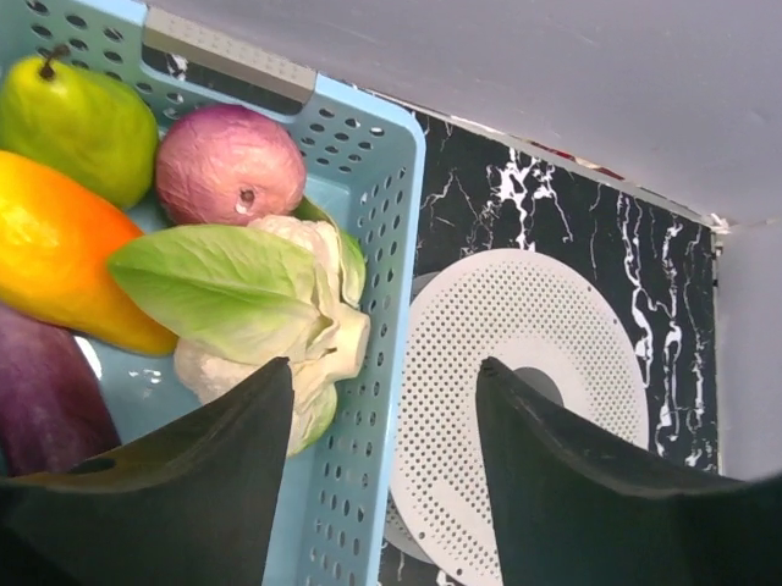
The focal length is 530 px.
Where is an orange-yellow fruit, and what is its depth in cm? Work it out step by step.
Pixel: (27, 231)
Edge pixels: (22, 310), (93, 194)
Size in pixels = √((93 - 22)² + (310 - 194)²) = 136 px
True size ≈ 5.4 cm
Distance = focal length × true size / size in pixels = 530 × 5.4 / 136 = 21.0 cm
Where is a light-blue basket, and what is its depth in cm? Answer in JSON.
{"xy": [357, 134], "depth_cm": 29.6}
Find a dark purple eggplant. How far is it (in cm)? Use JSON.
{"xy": [51, 418], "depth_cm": 22.4}
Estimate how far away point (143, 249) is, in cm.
19.2
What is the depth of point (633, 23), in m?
0.316
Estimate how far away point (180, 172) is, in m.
0.256
